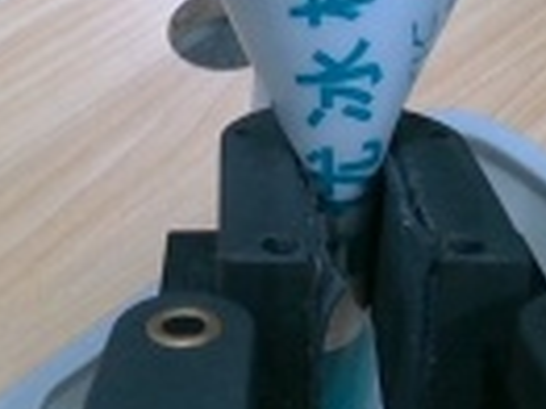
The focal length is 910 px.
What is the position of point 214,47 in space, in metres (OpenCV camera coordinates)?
(-0.024, -0.064, 0.366)

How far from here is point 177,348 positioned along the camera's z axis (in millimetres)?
70

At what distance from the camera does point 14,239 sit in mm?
317

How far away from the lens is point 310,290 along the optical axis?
7.9 cm

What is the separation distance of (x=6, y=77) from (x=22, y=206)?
0.215ft

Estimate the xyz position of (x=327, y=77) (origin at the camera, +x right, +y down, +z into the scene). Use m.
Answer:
(0.005, -0.012, 0.088)

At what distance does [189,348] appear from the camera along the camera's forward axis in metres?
0.070

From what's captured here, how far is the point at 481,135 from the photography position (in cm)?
19.1

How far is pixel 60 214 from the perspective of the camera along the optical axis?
1.056 ft

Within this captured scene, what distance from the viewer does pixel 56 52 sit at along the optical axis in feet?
1.205

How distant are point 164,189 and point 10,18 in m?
0.118

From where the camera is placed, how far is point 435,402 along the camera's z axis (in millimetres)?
82

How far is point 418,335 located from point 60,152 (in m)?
0.275

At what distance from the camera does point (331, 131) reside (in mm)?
91

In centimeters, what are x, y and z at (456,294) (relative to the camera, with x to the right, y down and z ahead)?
(1.6, 0.7, 7.8)

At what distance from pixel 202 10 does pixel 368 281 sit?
29.5cm

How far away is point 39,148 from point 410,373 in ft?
0.908
